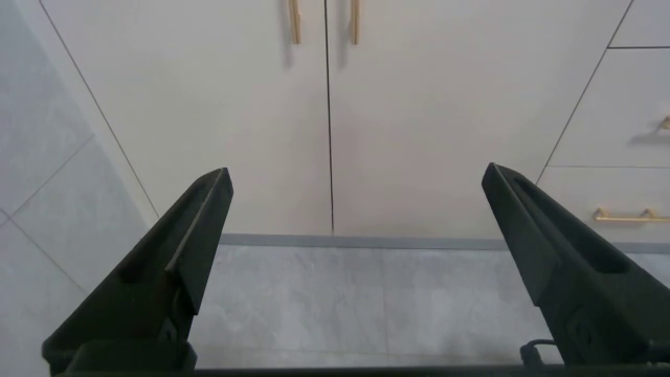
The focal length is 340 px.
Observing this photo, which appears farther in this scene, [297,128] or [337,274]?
[337,274]

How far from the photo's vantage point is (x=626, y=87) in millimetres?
542

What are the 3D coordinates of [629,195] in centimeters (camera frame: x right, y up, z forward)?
(63.2, -0.9, 71.8)

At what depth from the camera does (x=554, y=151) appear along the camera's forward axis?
0.631 meters

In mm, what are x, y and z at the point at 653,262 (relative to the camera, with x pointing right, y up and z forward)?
(830, -186, 871)

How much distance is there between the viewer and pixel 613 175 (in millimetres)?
676

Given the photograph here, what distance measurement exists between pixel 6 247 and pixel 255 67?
17.24 inches

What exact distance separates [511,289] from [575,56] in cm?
56.0

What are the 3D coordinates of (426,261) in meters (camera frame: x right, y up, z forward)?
(0.244, -0.187, 0.905)

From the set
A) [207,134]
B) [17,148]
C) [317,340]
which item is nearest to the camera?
[17,148]

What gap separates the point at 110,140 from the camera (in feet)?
2.055

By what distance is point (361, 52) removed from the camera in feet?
1.657

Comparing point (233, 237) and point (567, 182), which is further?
point (233, 237)

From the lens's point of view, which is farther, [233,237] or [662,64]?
[233,237]

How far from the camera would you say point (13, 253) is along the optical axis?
479mm

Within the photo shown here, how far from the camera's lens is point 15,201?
1.556 ft

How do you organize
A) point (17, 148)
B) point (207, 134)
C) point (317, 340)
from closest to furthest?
point (17, 148) → point (207, 134) → point (317, 340)

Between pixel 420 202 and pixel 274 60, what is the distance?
42.0cm

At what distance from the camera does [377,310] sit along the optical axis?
0.815 meters

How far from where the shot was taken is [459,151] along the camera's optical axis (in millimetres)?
633

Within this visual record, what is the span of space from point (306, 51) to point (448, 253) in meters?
0.661

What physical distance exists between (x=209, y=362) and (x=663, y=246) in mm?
1155

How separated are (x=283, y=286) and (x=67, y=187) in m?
0.508
